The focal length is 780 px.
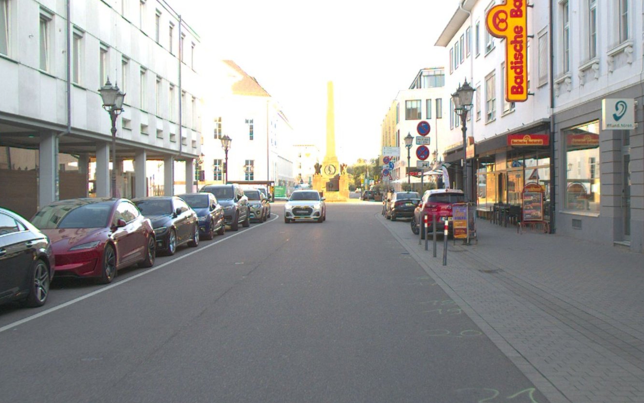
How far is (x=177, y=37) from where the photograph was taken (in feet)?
156

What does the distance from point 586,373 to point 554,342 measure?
4.70ft

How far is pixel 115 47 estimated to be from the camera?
115 ft

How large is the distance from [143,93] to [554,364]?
36.4 meters

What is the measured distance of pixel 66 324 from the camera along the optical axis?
375 inches

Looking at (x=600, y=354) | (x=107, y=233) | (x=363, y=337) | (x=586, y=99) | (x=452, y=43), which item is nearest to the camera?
(x=600, y=354)

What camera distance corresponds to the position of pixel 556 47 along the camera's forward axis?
25462 millimetres

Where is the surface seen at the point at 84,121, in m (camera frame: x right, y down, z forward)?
(-9.24, -2.97, 31.02)

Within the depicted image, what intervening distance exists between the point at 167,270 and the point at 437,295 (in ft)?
21.1

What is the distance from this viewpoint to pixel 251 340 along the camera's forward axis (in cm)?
813

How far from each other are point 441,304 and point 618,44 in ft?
39.6

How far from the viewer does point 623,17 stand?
19.6 metres

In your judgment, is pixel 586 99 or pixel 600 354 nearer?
pixel 600 354

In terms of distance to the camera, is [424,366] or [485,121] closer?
[424,366]

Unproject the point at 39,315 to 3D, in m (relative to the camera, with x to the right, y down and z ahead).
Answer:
(-3.57, 1.38, 10.15)

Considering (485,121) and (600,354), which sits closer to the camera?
(600,354)

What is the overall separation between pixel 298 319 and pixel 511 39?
2160 cm

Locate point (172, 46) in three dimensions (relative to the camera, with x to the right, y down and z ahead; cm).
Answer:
(-892, -885, 4710)

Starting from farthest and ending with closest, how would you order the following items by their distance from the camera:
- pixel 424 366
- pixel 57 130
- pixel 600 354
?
pixel 57 130 → pixel 600 354 → pixel 424 366

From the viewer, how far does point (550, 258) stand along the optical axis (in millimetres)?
17260

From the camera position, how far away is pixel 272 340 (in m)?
8.15

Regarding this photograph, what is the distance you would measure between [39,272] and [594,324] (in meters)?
7.42

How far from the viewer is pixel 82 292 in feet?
41.6
